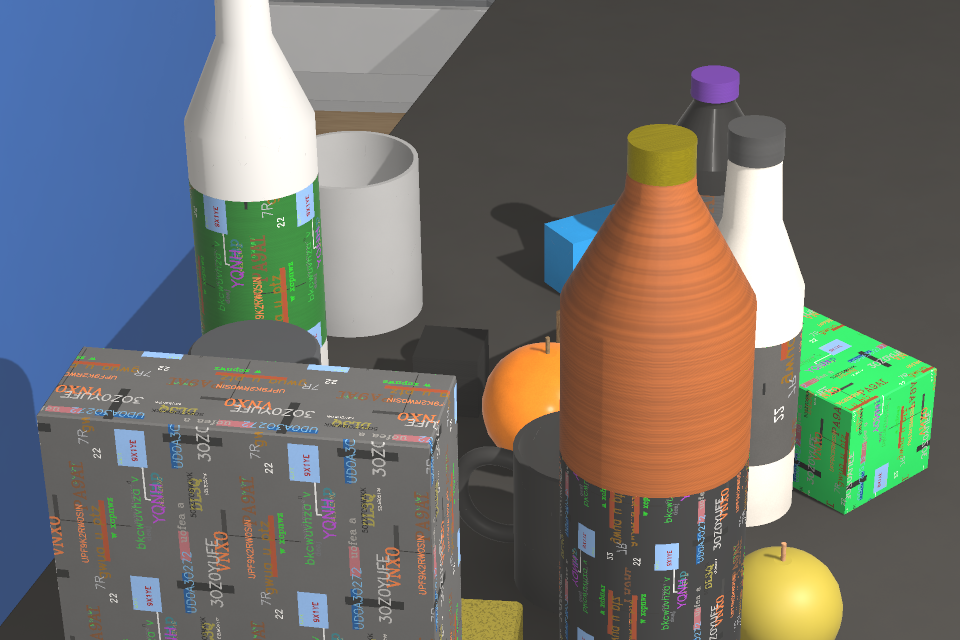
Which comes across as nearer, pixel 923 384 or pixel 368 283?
pixel 923 384

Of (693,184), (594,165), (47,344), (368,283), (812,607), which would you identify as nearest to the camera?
(693,184)

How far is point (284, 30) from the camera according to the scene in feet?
7.975

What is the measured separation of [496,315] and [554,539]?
1.096 feet

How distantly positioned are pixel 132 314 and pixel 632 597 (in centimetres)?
122.1

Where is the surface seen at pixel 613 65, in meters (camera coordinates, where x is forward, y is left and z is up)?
(1.849, -0.110, 0.210)

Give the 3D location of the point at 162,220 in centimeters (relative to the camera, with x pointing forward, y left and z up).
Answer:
(221.5, 31.4, 9.8)

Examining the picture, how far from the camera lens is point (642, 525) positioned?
1008 mm

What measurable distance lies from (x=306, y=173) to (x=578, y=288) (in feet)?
1.149

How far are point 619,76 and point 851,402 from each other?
2.115ft

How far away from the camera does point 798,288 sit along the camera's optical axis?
1200 mm

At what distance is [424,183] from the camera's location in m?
1.655

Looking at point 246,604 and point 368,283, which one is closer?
point 246,604

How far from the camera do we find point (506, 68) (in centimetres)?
184.7

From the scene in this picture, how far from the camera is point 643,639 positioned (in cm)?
103.8

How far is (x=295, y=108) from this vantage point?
1.281 m

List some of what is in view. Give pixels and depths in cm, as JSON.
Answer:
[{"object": "bottle", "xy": [655, 412], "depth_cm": 97.9}]

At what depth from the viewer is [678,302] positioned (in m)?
0.963
